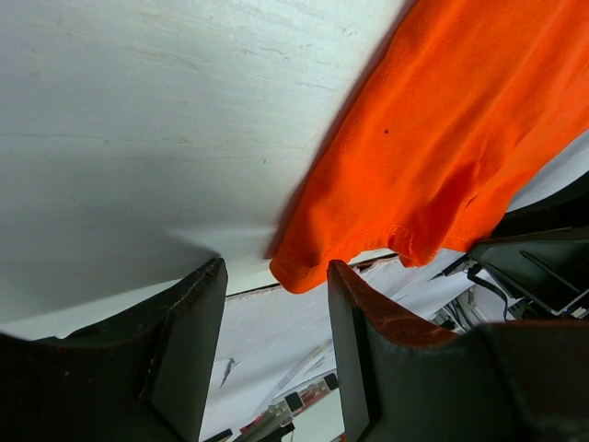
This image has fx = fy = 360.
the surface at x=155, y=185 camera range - 10.1 cm
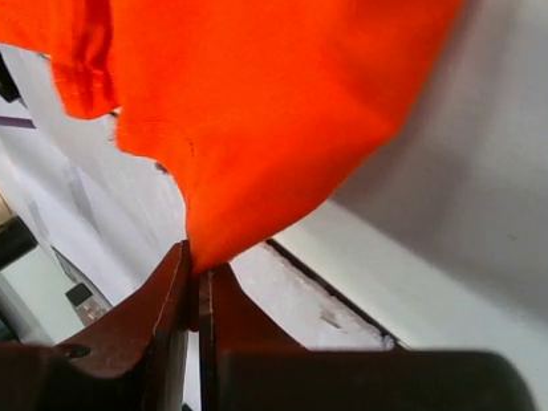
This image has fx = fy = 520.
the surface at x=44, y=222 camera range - 71.6 cm
